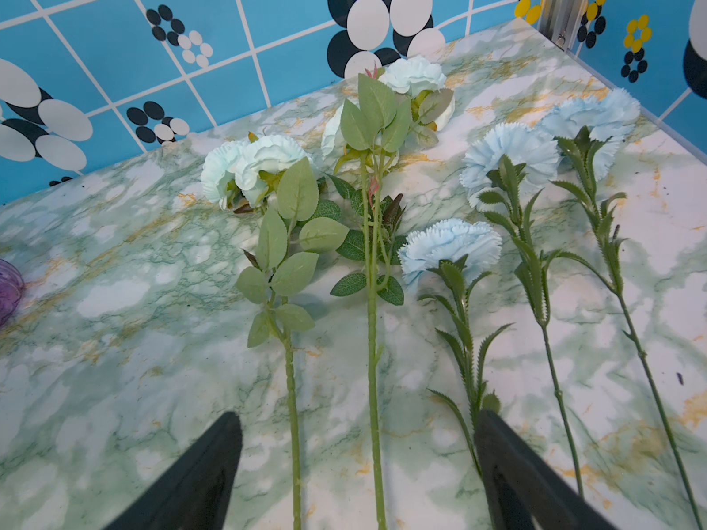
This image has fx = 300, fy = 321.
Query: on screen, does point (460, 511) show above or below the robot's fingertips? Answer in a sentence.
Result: Point (460, 511) appears below the robot's fingertips in the image.
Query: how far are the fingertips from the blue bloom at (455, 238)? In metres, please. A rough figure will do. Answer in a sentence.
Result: The gap from the gripper tips to the blue bloom at (455, 238) is around 0.14 metres.
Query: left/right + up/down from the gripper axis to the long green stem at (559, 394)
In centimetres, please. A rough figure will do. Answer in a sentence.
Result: To line the gripper up with the long green stem at (559, 394) in its own frame, it should move 13 centimetres right and 7 centimetres down.
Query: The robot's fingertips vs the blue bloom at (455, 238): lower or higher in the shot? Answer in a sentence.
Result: The robot's fingertips are lower in the shot.
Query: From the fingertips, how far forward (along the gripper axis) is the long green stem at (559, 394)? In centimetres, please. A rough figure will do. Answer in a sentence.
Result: The long green stem at (559, 394) lies ahead of the gripper tips, along the gripper axis, by 7 centimetres.
